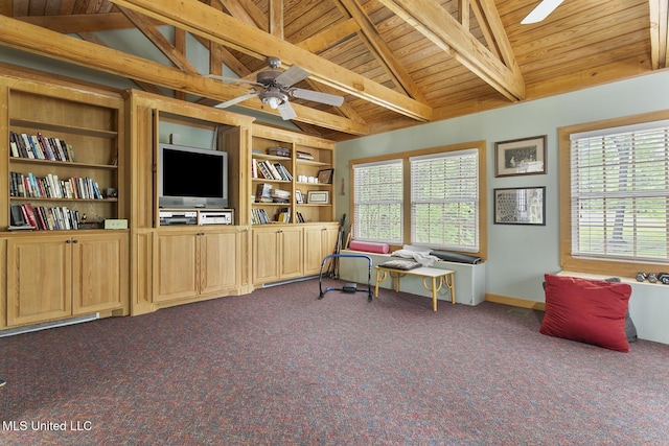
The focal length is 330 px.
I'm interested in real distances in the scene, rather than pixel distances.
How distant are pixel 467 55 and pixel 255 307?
11.6ft

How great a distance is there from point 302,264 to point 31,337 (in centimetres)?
342

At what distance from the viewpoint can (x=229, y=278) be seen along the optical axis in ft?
15.1

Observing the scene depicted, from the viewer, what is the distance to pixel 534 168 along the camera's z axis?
3.97 m

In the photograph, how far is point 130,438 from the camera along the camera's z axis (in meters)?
1.70

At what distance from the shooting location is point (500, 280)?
14.0 feet

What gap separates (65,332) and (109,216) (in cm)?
141

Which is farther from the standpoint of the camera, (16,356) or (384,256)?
(384,256)

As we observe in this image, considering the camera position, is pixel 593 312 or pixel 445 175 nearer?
pixel 593 312

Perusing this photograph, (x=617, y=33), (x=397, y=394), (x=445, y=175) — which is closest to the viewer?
(x=397, y=394)

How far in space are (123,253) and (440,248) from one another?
13.4 feet

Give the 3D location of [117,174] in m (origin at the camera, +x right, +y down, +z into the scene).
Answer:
(-2.54, -0.56, 3.89)

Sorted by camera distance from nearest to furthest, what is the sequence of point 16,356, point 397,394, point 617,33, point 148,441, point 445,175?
point 148,441 < point 397,394 < point 16,356 < point 617,33 < point 445,175

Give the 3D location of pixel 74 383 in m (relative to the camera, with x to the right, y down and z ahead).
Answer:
(-1.75, 1.08, 2.24)

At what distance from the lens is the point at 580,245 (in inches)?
145

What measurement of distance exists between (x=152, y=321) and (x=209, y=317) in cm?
58

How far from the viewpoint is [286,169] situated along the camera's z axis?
5.70m

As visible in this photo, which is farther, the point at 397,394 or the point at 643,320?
the point at 643,320

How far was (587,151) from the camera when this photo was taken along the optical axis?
3.61 meters

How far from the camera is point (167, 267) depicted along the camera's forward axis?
4031 mm

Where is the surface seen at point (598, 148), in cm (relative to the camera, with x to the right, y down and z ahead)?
(281, -79, 354)

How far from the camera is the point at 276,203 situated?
5473 mm

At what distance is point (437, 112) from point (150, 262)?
14.3 ft
